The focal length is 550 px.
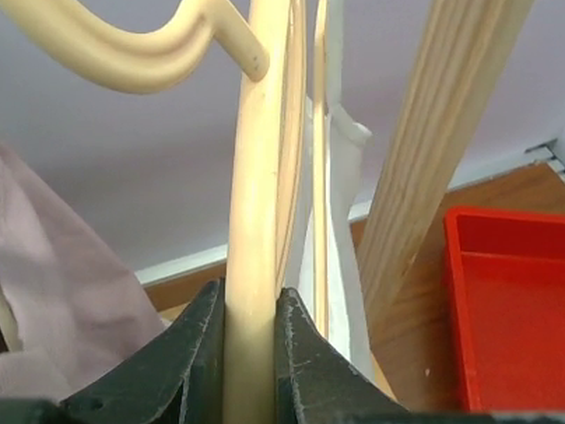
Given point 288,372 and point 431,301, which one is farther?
point 431,301

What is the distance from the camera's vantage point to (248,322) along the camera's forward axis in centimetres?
11.8

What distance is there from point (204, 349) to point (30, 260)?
0.730 ft

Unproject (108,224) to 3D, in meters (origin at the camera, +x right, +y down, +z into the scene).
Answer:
(-0.202, 0.015, 0.632)

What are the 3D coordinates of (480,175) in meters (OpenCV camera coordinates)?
(0.304, -0.056, 0.835)

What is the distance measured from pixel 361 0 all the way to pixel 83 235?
0.339 meters

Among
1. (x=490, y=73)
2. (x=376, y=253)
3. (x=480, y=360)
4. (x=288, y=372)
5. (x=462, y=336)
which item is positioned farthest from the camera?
(x=480, y=360)

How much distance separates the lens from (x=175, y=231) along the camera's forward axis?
27.13 inches

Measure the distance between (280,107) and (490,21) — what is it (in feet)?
0.505

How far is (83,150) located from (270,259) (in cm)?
46.2

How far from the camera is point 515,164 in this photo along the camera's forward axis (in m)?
0.862

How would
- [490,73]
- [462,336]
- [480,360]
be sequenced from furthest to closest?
[480,360], [462,336], [490,73]

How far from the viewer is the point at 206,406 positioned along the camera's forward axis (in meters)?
0.091

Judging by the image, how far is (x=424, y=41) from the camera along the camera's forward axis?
0.289 meters

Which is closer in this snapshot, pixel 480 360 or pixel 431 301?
pixel 480 360

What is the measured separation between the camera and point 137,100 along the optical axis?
51.4cm

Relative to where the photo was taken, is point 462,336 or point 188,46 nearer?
point 188,46

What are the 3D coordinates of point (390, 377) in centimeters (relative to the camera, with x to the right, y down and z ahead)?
(12.4, 18.9, 62.4)

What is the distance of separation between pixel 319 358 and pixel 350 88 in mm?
553

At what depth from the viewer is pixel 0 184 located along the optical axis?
0.976 ft

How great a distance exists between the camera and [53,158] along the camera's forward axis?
53.0 centimetres

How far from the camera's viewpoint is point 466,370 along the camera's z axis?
0.553 metres
